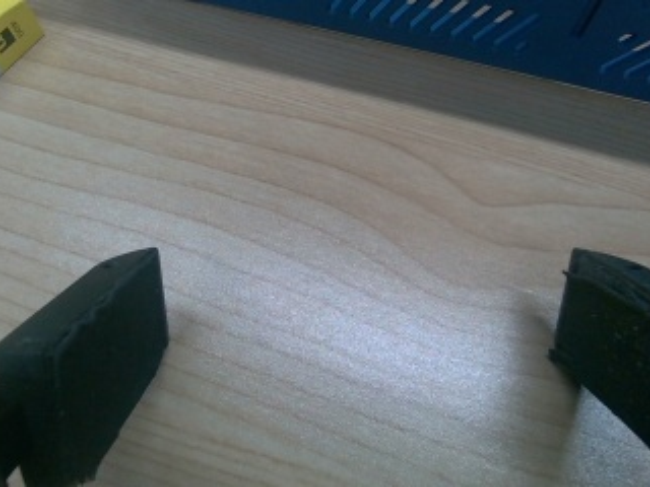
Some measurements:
<question>What's the z-distance of point (189, 45) from the camera? (Unit: mm) Format: JSON</question>
<answer>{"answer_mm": 145}</answer>
<question>Which is further off, point (516, 419) or point (618, 315)? Format: JSON</question>
<answer>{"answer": "point (516, 419)"}</answer>
<question>camera to point (47, 272) distance pls
(Unit: mm) Format: JSON</question>
<answer>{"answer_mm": 107}</answer>
<question>Any idea how far point (47, 272) is from point (74, 321)? (Unit: mm) Format: JSON</question>
<answer>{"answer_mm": 57}</answer>
